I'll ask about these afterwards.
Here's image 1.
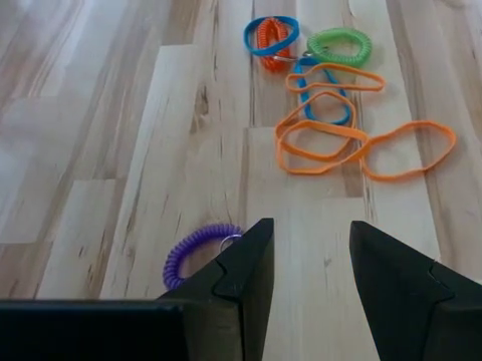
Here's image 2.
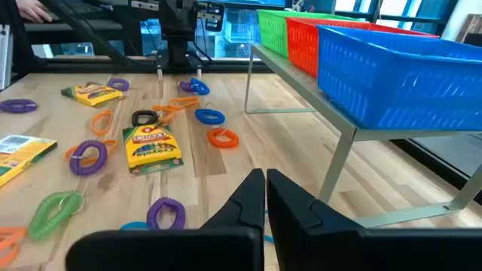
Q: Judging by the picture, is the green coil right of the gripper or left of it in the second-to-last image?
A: right
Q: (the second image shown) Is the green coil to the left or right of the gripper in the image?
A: left
